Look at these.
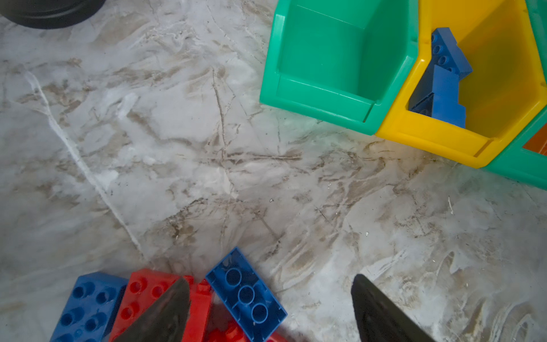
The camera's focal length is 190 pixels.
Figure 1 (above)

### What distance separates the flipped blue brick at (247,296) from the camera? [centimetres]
About 15.2 cm.

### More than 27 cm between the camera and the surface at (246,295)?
No.

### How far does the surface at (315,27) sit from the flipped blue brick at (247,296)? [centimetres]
About 30.4 cm.

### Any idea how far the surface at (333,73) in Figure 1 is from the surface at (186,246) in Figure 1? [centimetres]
About 24.7 cm.

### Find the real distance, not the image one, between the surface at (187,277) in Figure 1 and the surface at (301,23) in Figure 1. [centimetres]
About 30.3 cm.

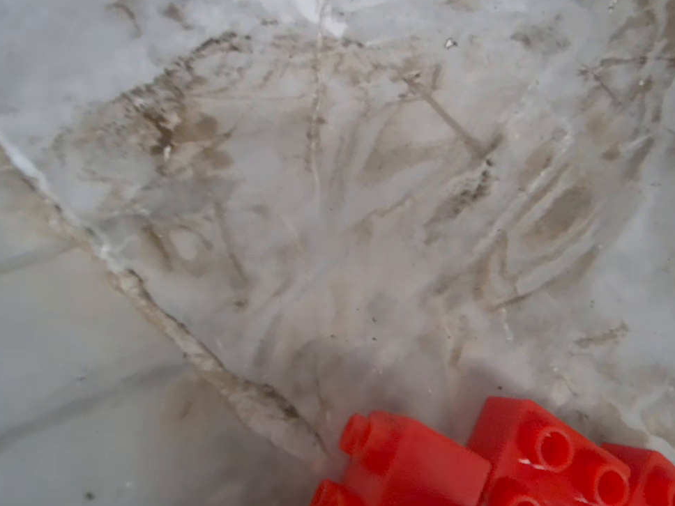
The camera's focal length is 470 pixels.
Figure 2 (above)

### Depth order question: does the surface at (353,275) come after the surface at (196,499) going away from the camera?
Yes.

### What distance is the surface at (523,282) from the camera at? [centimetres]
About 13.8 cm.

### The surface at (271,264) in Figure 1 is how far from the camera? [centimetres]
About 17.8 cm.

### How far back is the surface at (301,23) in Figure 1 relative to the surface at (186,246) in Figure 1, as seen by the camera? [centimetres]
About 8.0 cm.

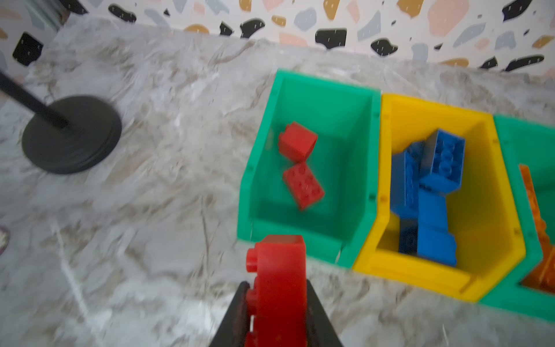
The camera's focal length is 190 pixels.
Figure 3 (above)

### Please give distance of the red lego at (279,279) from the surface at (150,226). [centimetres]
About 22.0 cm.

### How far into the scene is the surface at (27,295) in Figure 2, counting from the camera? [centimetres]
About 11.1 cm.

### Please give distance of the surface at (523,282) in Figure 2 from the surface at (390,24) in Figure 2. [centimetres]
About 8.4 cm.

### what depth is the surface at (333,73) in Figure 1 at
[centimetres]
About 24.0 cm.

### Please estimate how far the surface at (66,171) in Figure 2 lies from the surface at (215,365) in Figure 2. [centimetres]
About 6.0 cm.

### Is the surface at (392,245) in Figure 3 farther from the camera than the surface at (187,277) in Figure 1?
Yes.

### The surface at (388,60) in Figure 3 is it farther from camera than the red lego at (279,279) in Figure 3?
Yes.

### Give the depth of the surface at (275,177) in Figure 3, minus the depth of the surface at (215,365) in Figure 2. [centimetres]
14.3 cm.

